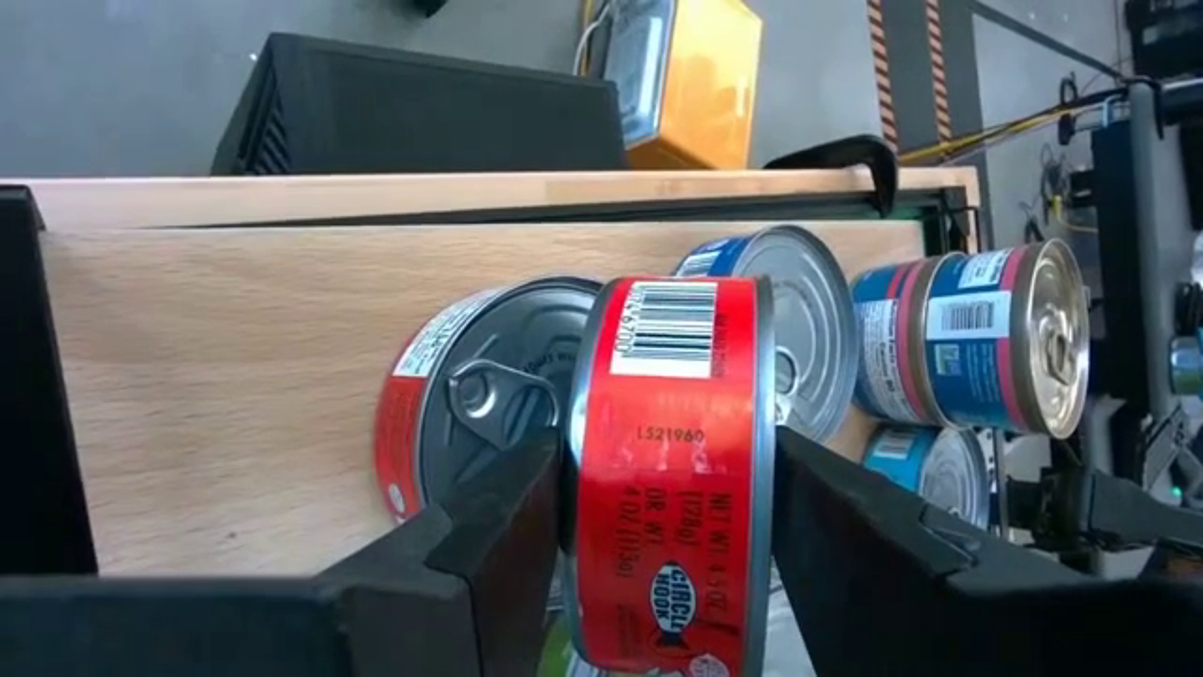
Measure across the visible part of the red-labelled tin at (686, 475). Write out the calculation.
Physical size ≈ 3.1 cm
Opposite edges: (567, 473), (770, 478)
Apparent size = √((770 − 567)² + (478 − 473)²) = 203 px
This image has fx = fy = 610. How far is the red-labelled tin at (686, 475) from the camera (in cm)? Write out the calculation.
Depth = focal length × physical size / apparent size = 610 × 3.1 / 203 = 9.3 cm
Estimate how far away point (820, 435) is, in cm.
23.4
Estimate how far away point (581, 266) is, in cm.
20.1
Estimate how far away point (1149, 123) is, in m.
0.814
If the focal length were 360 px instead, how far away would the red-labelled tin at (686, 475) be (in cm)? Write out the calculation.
Depth = focal length × physical size / apparent size = 360 × 3.1 / 203 = 5.5 cm
